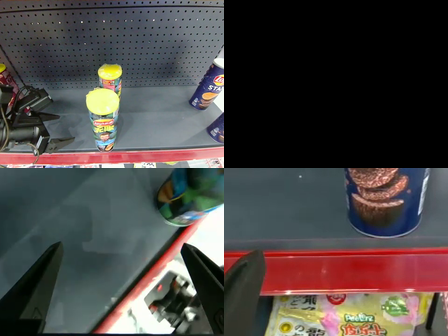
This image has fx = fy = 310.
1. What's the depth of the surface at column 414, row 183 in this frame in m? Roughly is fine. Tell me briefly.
0.23 m.
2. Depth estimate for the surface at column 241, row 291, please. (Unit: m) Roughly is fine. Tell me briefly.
Around 0.10 m.
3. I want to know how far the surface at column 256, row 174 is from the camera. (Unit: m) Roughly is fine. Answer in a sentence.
It's roughly 0.37 m from the lens.
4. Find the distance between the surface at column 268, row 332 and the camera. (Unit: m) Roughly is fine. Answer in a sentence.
I'd estimate 0.68 m.
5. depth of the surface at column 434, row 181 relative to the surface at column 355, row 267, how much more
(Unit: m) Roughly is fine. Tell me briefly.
Something like 0.05 m.
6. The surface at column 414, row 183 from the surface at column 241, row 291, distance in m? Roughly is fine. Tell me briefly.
0.17 m or so.
